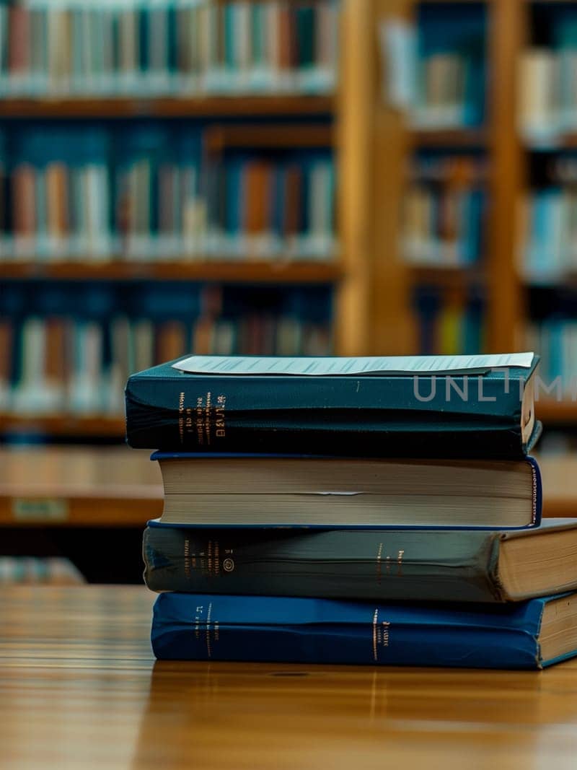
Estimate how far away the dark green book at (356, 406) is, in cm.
185.9
